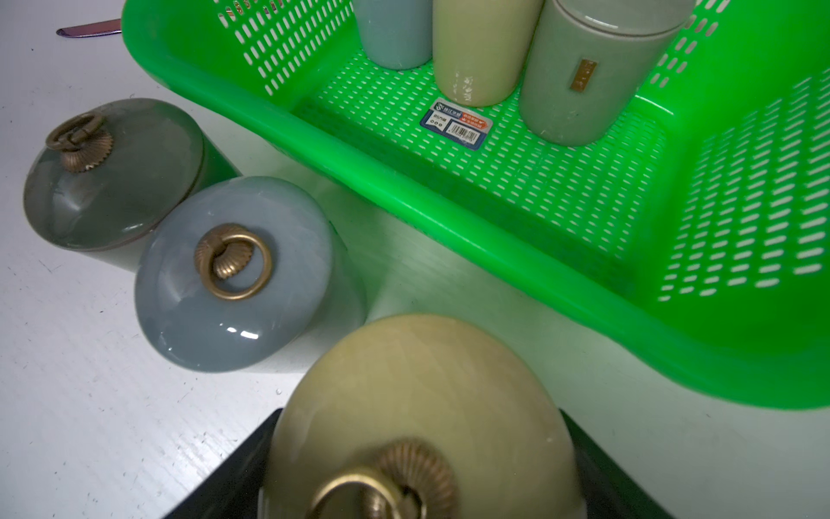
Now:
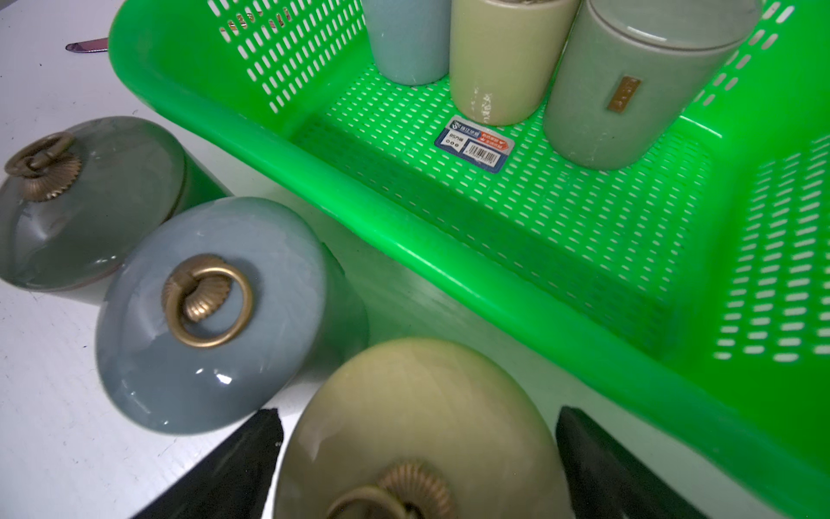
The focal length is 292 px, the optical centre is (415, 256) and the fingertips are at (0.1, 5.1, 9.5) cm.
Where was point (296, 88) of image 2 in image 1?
[289, 71]
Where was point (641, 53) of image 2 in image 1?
[596, 38]
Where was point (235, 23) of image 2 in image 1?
[232, 9]
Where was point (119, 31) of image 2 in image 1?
[129, 15]
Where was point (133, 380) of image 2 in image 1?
[170, 331]
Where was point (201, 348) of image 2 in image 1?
[228, 301]
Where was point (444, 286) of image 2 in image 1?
[440, 238]
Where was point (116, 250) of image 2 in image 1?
[143, 219]
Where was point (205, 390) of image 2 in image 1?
[230, 339]
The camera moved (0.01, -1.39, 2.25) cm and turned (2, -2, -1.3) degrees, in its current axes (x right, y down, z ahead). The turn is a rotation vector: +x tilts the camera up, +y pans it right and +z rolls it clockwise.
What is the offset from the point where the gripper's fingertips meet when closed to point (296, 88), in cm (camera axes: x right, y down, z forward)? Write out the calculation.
In image 1: (289, 71)
Lens distortion: small
With the camera's turn undone = (289, 71) rotated by (-2, 2, 1.3) degrees = (307, 85)
Disparity in x = 307 - 296 = 11 px
Pixels from centre = 307 - 415 = -108 px
Depth = (focal length * move right - pixels from centre * move ahead) / disparity = (292 * 0.01 - (-108) * 2.25) / 11 = (2.92 - (-243)) / 11 = 245.92 / 11 = 22.4 cm
Right of the camera ~ -9.2 cm
Down from the camera ~ -12.1 cm
From the fingertips = (right, down, depth) - fingertips = (-9.2, -12.1, 22.4) - (0.1, 5.1, 9.5) = (-9.3, -17.2, 12.9) cm
Would the fingertips close on that exact spot? no
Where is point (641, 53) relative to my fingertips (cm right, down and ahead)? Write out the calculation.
In image 1: (596, 38)
Lens distortion: small
With the camera's turn undone = (596, 38) rotated by (-2, 2, 1.3) degrees = (610, 53)
Disparity in x = 610 - 641 = -31 px
Pixels from centre = 610 - 415 = 195 px
Depth = (focal length * move right - pixels from centre * move ahead) / disparity = (292 * 0.01 - 195 * 2.25) / (-31) = (2.92 - 438.75) / (-31) = -435.83 / (-31) = 14.1 cm
Right of the camera ~ 11.0 cm
Down from the camera ~ -9.2 cm
From the fingertips = (right, down, depth) - fingertips = (11.0, -9.2, 14.1) - (0.1, 5.1, 9.5) = (10.9, -14.3, 4.6) cm
Would the fingertips close on that exact spot? no
